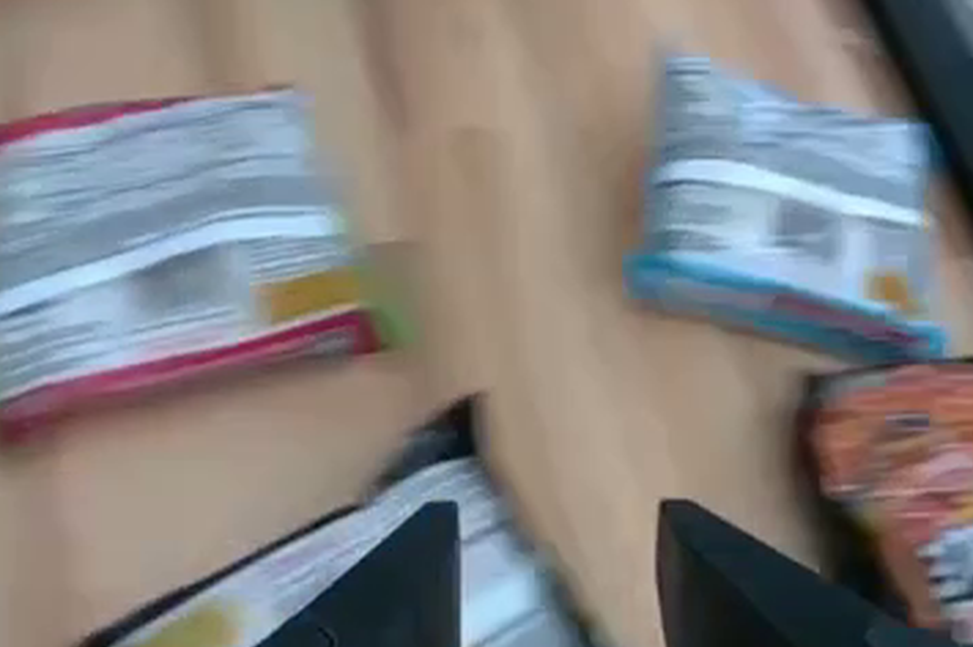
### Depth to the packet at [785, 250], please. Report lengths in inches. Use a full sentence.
The z-distance from the camera to the packet at [785, 250] is 13.2 in.

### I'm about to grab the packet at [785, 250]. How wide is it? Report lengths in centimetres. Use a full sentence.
Edge to edge, the packet at [785, 250] spans 11.8 cm.

